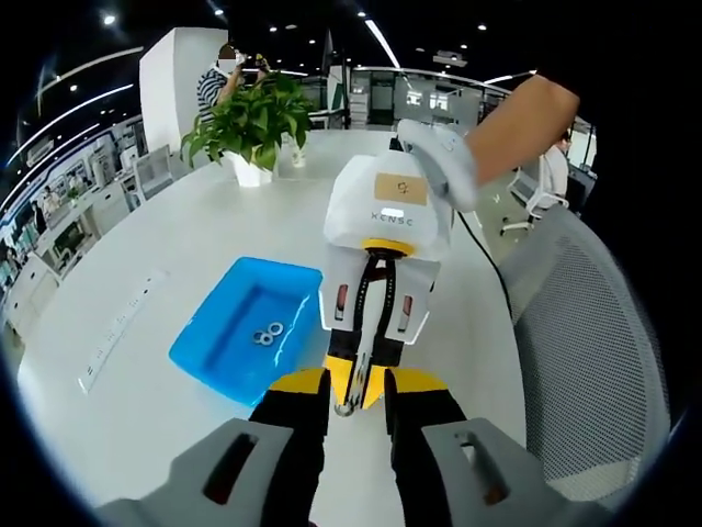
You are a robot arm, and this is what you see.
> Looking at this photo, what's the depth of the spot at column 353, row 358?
16.5 cm.
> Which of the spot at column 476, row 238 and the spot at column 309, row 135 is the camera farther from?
The spot at column 309, row 135.
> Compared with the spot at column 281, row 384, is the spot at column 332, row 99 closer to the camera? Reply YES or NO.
NO.
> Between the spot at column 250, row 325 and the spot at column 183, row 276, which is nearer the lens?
The spot at column 250, row 325.
